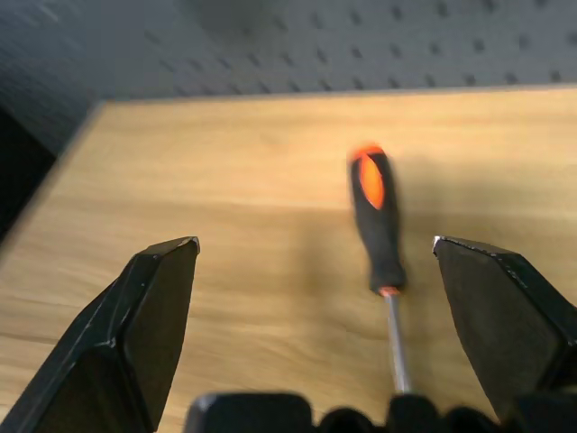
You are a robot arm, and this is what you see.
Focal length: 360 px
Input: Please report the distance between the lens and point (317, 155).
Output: Around 0.223m.
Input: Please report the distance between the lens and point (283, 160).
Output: Around 0.226m.
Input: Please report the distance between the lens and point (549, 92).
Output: Around 0.212m.
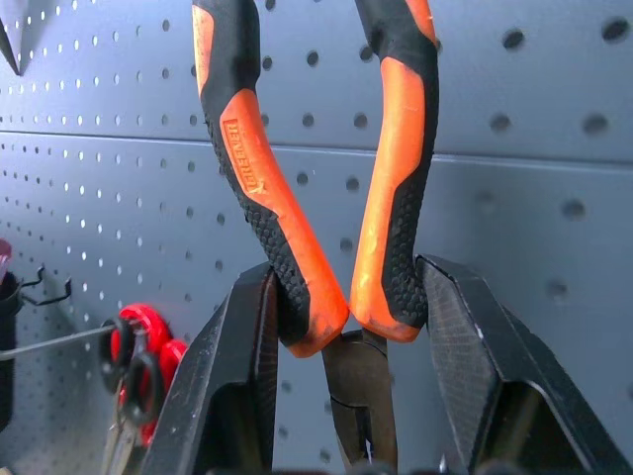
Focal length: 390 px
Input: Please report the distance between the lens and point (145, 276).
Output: Around 0.228m.
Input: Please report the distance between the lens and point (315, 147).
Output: Around 0.155m.
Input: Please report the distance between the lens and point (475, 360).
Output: Around 0.066m.
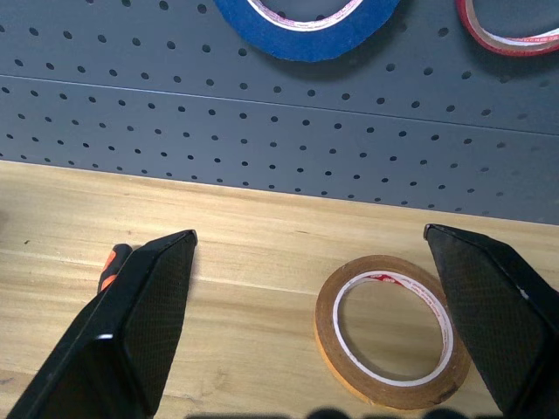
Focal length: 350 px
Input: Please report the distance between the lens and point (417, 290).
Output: Around 0.259m.
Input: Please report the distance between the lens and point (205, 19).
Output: Around 0.211m.
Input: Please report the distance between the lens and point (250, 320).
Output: Around 0.243m.
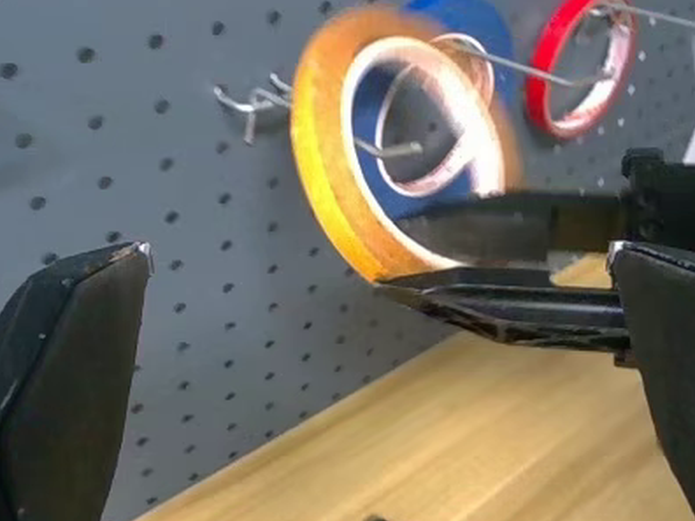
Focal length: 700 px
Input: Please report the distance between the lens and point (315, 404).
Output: Around 0.398m.
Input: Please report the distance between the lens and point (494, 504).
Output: Around 0.377m.
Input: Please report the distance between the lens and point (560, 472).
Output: Around 0.396m.
